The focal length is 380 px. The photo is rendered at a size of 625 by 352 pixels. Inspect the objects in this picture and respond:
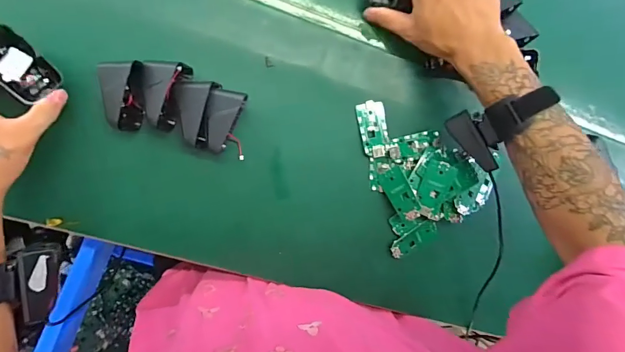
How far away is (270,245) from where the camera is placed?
1.462ft

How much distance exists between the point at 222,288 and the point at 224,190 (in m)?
0.112

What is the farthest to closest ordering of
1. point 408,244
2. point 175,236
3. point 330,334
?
point 408,244
point 175,236
point 330,334

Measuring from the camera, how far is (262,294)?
1.363 ft

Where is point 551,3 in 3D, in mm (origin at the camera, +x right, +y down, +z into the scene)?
(667, -482, 1061)

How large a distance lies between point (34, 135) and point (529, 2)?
4.026 ft

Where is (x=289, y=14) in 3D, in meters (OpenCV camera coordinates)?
(-0.025, -0.179, 0.421)

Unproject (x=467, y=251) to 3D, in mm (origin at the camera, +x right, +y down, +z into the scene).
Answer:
(193, 94, 473)

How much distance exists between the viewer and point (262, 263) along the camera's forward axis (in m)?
0.446

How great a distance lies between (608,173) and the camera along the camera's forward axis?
32.5cm

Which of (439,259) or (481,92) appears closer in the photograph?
(481,92)

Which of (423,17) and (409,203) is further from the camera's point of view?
(409,203)

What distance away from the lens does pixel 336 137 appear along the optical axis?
440 mm

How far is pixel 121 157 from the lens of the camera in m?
0.405

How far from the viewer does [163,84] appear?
369 mm

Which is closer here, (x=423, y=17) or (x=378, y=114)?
(x=423, y=17)

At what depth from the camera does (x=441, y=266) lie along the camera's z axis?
0.484m

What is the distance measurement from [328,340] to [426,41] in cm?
31.3

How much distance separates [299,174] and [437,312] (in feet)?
0.857

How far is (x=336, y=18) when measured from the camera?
0.437m

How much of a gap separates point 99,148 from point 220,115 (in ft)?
0.456

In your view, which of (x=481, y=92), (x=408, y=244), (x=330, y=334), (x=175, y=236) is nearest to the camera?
(x=330, y=334)

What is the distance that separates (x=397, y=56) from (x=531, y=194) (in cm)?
20.8
